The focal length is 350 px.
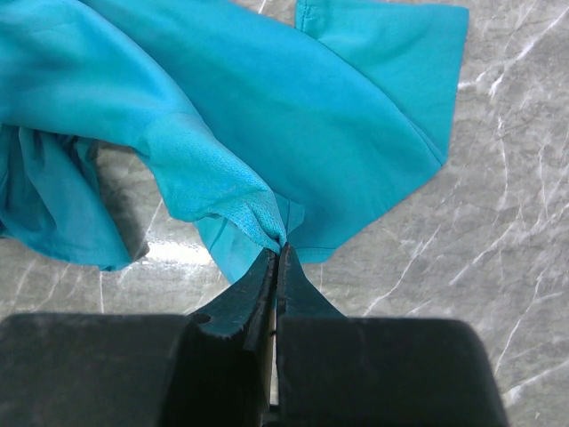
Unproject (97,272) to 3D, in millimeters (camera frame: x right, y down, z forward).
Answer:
(-182, 57, 324)

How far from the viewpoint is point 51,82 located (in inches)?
10.15

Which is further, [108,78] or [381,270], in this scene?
[381,270]

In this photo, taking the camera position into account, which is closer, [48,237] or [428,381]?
[428,381]

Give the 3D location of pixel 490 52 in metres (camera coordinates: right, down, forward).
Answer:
(0.177, -0.141, 0.307)

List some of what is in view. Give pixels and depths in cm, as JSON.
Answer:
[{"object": "teal t-shirt", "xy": [312, 107], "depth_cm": 30.1}]

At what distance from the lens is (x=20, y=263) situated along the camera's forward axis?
0.323m

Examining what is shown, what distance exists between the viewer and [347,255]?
0.324 meters

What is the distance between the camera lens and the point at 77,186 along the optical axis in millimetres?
288

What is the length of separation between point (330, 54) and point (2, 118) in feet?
0.871

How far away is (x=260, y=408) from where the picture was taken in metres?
0.075

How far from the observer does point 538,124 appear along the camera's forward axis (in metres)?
0.313

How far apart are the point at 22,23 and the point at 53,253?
18.0cm

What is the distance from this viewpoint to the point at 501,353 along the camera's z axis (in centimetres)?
33.5

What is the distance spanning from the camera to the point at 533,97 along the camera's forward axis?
0.311m

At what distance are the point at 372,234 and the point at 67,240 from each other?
268 mm

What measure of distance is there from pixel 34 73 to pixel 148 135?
145mm
